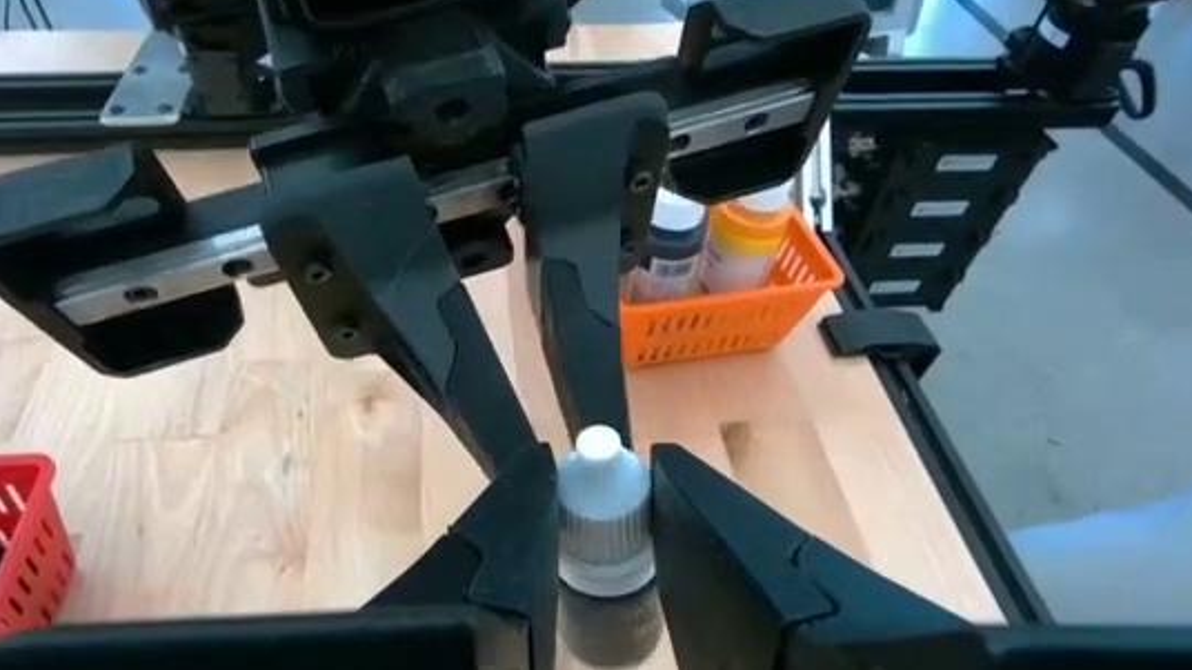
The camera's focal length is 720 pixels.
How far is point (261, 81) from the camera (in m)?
0.486
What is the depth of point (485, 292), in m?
0.403
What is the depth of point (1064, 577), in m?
0.581
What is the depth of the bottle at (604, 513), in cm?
10.1
